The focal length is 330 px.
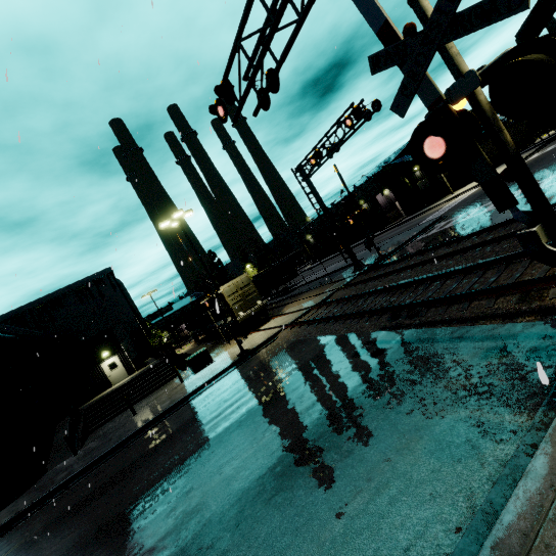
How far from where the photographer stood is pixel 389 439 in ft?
18.1

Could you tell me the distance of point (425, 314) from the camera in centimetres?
935

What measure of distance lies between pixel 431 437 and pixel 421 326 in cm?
440

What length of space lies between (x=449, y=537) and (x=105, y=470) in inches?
543

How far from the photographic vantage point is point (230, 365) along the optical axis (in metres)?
17.7

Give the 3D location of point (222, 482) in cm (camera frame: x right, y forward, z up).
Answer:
(-120, 733, -441)

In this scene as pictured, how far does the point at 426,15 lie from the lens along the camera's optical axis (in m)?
3.76

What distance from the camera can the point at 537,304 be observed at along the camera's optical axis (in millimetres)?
6575

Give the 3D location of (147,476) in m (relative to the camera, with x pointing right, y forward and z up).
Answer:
(-3.88, 10.16, -5.91)

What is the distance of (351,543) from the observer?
419 centimetres

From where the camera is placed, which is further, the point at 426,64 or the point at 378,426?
the point at 378,426

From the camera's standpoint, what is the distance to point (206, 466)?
335 inches

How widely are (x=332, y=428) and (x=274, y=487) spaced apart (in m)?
1.54

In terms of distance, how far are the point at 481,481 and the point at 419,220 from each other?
36113 mm

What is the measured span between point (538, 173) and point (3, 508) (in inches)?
1403

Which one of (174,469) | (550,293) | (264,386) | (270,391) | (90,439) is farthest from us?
(90,439)

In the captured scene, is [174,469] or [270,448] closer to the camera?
[270,448]

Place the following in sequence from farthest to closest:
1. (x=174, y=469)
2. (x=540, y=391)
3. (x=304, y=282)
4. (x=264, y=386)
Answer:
1. (x=304, y=282)
2. (x=264, y=386)
3. (x=174, y=469)
4. (x=540, y=391)

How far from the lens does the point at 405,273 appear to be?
50.8ft

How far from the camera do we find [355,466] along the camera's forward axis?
5401 millimetres

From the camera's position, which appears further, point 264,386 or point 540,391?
point 264,386

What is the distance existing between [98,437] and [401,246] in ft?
75.6

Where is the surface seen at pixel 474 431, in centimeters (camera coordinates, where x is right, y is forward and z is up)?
(276, 465, -215)
